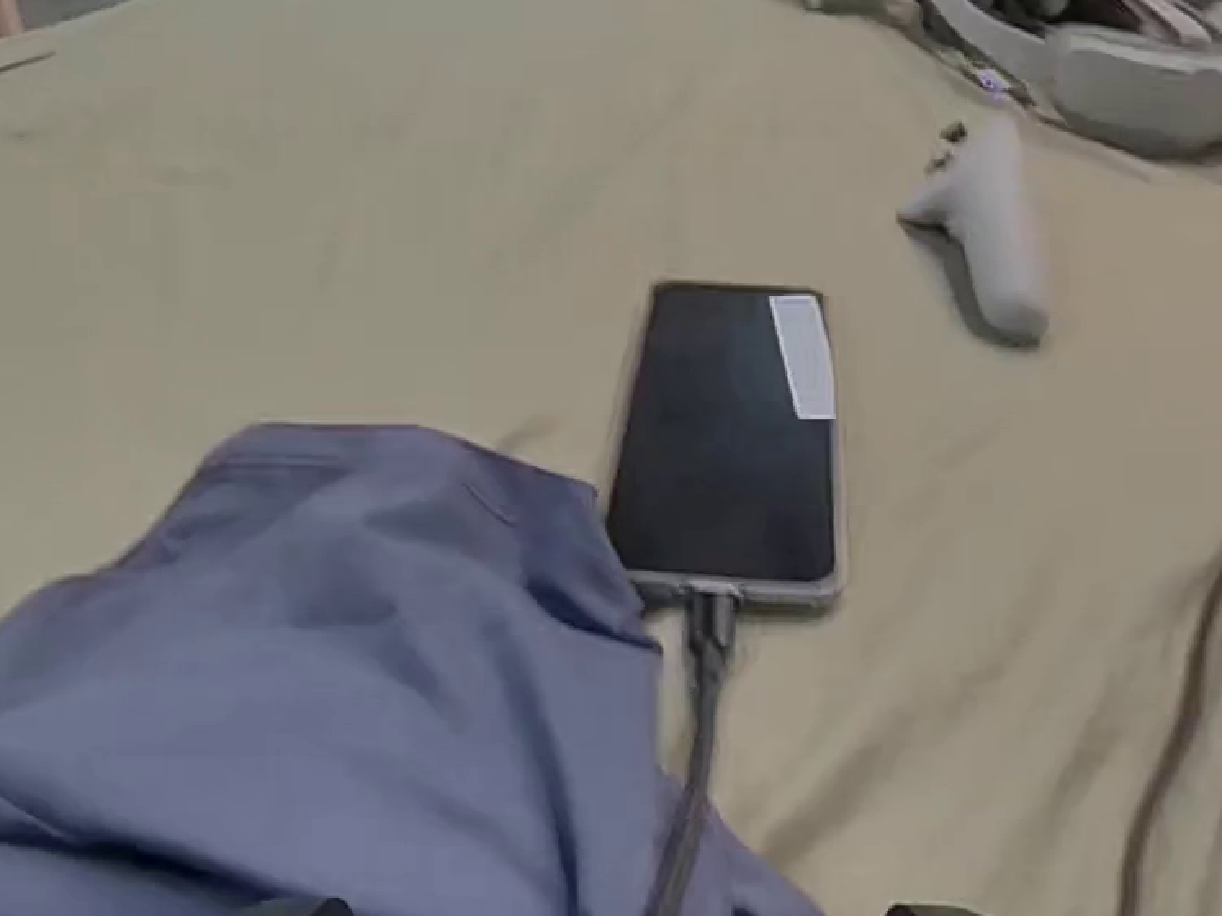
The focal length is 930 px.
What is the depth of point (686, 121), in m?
0.481
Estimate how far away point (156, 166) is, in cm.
47.1
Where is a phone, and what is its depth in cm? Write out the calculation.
Position in the image: (718, 501)
Opposite edges: (619, 445), (836, 445)
Size in the image = 836 − 619 = 217 px
Physical size ≈ 6.9 cm
Depth = focal length × physical size ÷ size in the image = 930 × 6.9 ÷ 217 = 29.6 cm
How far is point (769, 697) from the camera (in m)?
0.229
